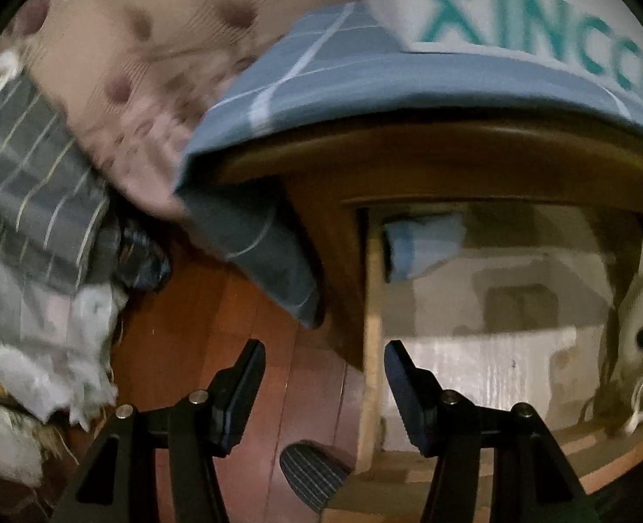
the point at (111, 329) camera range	24.0in.
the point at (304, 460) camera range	13.9in.
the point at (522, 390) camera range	6.7in.
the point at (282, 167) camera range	4.0in.
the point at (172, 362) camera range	22.7in.
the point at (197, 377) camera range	21.2in.
